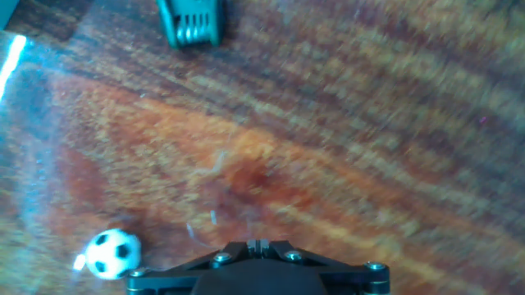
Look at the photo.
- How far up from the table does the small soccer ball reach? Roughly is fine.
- About 31 mm
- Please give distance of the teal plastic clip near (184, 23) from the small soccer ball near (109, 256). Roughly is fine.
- About 167 mm
